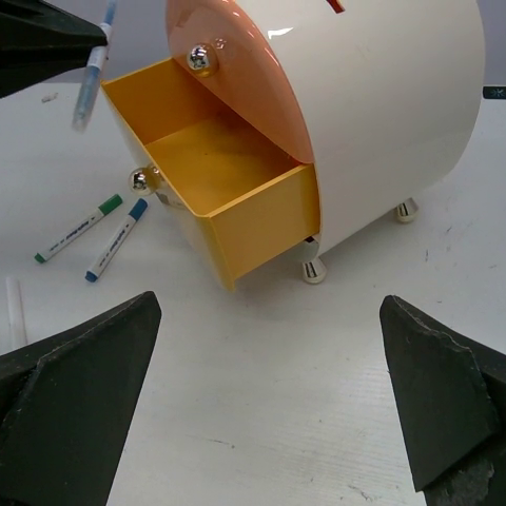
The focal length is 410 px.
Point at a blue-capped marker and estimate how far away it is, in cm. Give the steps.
Position in the image: (134, 215)
Edges: (88, 281), (144, 200)
Size in the image = sqrt((144 - 88)^2 + (281 - 200)^2) = 98 px
Actual size: about 12.1 cm
Depth = focal length * actual size / size in the image = 410 * 12.1 / 98 = 50.6 cm
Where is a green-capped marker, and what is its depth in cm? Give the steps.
Position in the image: (113, 202)
Edges: (37, 261), (119, 197)
Size in the image = sqrt((119 - 37)^2 + (261 - 197)^2) = 104 px
Actual size: about 12.2 cm
Depth = focal length * actual size / size in the image = 410 * 12.2 / 104 = 48.1 cm
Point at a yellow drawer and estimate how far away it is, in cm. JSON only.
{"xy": [247, 199], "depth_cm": 25.6}
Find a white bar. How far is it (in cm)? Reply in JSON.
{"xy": [17, 326], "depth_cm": 43.0}
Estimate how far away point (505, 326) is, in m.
0.366
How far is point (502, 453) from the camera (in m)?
0.069
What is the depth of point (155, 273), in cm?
45.2
